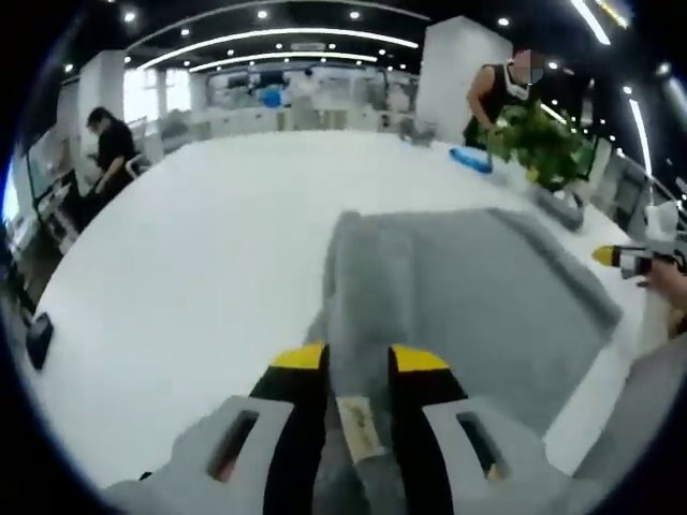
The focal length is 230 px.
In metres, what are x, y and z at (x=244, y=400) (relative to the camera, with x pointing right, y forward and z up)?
(-0.039, 0.061, -0.052)

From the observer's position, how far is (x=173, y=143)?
1.562m

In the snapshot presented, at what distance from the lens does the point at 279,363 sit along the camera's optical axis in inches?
3.64

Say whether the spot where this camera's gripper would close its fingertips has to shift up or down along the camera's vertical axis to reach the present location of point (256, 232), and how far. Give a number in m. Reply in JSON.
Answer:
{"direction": "up", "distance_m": 0.081}

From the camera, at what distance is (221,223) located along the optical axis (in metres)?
0.322

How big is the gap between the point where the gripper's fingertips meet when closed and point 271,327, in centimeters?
10.2

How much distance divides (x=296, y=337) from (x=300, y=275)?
8.2cm

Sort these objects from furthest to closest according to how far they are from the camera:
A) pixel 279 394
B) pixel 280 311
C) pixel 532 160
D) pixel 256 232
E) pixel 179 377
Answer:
pixel 532 160, pixel 256 232, pixel 280 311, pixel 179 377, pixel 279 394

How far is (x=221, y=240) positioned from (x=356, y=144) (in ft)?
1.917

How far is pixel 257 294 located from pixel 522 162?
0.684 metres

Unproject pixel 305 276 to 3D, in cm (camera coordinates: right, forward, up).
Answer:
(-5.4, 25.1, -2.6)

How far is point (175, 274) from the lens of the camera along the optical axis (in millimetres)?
226

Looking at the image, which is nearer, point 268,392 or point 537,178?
point 268,392

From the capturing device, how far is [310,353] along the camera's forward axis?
103 mm

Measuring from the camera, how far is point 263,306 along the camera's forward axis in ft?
0.695

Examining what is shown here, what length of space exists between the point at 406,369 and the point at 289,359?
0.176 feet

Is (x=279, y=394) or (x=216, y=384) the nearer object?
(x=279, y=394)

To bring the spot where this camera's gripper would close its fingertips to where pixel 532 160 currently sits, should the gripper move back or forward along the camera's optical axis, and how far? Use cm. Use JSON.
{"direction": "forward", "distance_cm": 31.2}

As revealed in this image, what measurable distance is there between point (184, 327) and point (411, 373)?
21.4 cm

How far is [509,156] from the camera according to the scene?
0.513 meters

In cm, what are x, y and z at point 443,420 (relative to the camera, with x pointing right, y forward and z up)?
(2.9, 5.4, -5.3)

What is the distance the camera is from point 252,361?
163mm

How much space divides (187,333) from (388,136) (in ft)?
3.190

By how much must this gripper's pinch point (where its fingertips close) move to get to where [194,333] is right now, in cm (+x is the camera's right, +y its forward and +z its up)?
(-15.1, 4.7, -2.7)

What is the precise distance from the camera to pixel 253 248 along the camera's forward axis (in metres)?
0.283

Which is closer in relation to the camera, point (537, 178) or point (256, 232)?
point (256, 232)

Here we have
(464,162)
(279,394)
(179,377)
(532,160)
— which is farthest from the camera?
(464,162)
